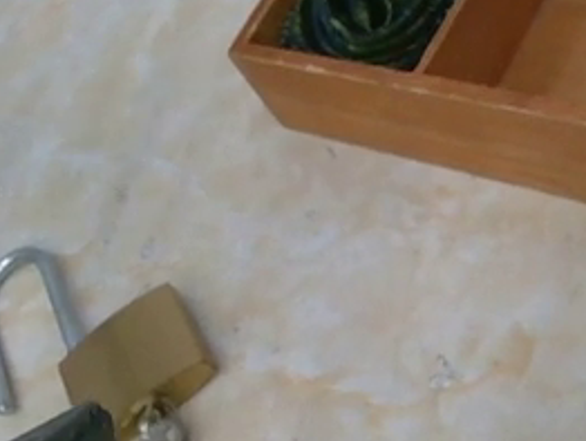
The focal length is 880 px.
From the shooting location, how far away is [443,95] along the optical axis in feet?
0.961

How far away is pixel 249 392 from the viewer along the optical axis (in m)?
0.325

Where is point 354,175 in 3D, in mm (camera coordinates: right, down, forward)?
(25, -18, 358)

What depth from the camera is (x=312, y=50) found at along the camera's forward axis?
34.2 centimetres

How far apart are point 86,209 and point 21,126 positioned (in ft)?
0.279

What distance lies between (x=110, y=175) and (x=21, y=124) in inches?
3.28

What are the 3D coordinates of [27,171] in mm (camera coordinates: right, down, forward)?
(-131, -23, 457)

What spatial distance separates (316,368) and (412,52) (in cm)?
11.8

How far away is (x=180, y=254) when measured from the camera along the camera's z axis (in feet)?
1.241

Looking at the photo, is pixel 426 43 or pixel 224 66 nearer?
pixel 426 43

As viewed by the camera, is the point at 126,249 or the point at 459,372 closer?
the point at 459,372

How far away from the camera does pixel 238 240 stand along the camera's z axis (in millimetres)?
368

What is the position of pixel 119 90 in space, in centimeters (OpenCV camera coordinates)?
(-8.6, -6.4, 45.8)

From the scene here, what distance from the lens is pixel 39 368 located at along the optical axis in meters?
0.381

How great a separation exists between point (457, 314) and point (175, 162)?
0.165m

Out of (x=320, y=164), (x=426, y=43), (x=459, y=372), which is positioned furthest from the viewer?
(x=320, y=164)

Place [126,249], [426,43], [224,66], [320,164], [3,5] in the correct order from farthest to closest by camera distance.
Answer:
[3,5] → [224,66] → [126,249] → [320,164] → [426,43]

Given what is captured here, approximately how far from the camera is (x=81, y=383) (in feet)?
1.130

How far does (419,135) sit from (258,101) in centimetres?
10.3

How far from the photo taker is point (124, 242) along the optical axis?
1.306ft

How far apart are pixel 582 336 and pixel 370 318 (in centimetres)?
7.8

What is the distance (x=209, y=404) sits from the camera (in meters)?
0.330
